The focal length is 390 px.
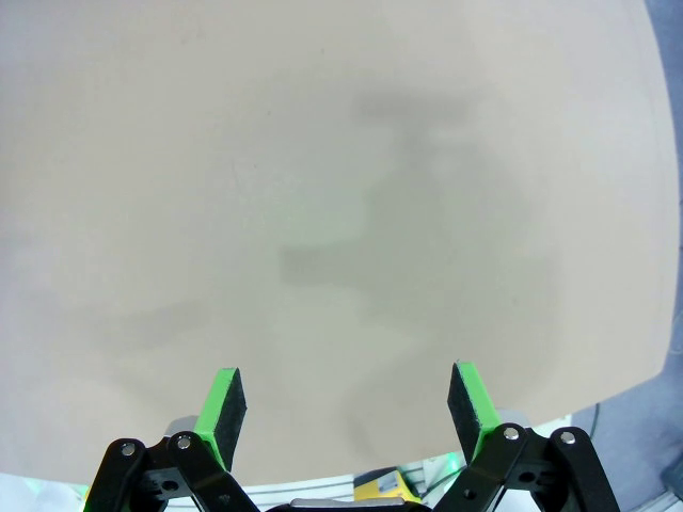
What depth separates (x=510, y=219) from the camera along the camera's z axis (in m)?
0.286

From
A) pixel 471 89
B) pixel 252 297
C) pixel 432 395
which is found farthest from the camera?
pixel 432 395

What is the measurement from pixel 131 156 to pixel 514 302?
1.099 ft

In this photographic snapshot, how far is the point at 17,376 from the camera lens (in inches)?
12.54

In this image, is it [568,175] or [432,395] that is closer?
[568,175]

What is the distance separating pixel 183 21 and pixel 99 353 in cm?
29.9

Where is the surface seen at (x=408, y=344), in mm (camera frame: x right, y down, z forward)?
(54, 66, 312)

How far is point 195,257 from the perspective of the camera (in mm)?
288

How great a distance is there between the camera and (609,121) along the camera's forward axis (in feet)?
0.867

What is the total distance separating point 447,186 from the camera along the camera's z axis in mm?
279

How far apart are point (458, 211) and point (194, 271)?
210mm

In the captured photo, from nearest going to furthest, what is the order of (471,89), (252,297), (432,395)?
(471,89)
(252,297)
(432,395)

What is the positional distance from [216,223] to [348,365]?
0.514ft

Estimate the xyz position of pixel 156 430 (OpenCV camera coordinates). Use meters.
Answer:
(-0.187, 0.167, 0.334)

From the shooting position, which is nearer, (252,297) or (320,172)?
(320,172)

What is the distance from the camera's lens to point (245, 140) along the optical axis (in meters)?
0.266

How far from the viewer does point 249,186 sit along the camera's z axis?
27.5 cm

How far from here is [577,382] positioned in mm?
333

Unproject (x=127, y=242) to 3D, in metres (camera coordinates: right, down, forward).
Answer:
(-0.175, -0.018, 0.283)

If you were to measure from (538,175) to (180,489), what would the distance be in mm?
307

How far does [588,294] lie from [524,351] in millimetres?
81

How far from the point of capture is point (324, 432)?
335mm

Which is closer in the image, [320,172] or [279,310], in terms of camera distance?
[320,172]
